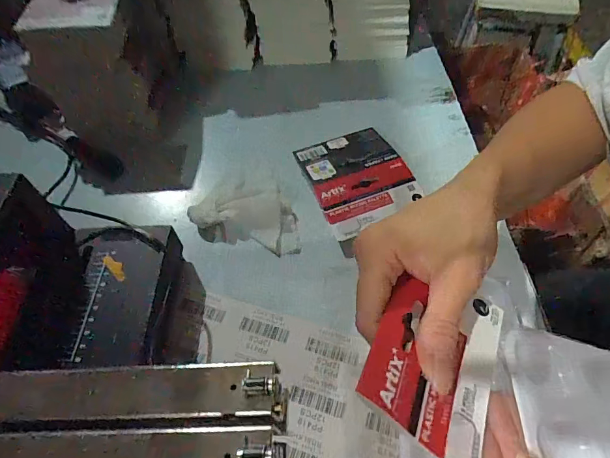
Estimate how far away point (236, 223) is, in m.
0.373
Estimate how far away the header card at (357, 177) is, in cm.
40.1
